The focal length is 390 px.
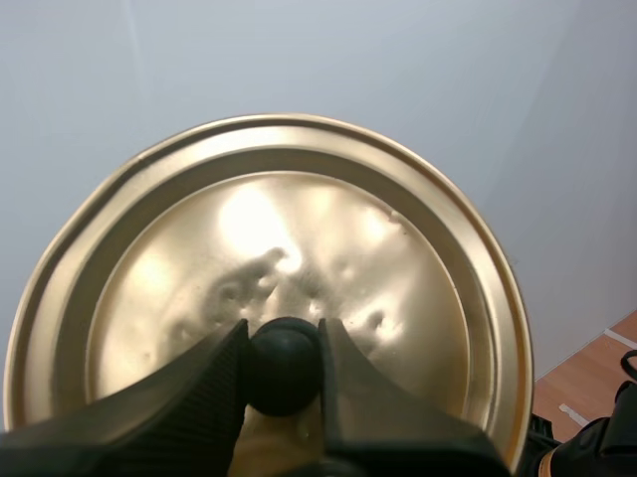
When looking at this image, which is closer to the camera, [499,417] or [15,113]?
[499,417]

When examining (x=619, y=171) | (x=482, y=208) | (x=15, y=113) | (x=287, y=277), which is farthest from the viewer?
(x=619, y=171)

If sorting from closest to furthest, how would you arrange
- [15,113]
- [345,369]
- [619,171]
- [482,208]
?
1. [345,369]
2. [15,113]
3. [482,208]
4. [619,171]

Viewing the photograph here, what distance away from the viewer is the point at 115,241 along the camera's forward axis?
0.139 meters

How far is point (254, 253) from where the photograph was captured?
0.143 meters

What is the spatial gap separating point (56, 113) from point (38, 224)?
0.103 m

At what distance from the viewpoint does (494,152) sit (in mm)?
520

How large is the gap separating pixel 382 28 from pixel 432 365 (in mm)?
400

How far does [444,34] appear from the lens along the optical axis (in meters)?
0.455

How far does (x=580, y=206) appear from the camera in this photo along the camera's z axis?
1.931ft

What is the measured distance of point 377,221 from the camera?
146mm

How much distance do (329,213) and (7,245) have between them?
35.8 cm

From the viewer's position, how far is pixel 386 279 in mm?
143

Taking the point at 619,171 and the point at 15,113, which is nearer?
the point at 15,113

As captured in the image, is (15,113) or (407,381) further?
(15,113)

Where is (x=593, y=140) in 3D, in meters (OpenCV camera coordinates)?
(0.398, -0.136, 0.566)

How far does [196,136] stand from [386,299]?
0.092 metres

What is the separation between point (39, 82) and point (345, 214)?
0.335m

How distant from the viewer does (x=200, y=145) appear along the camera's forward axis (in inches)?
5.60

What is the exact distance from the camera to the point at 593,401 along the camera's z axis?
22.71 inches

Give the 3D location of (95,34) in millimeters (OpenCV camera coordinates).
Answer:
(-198, -173, 334)

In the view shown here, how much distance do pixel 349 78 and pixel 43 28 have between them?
11.19 inches

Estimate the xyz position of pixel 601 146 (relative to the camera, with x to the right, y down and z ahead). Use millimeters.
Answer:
(414, -129, 572)
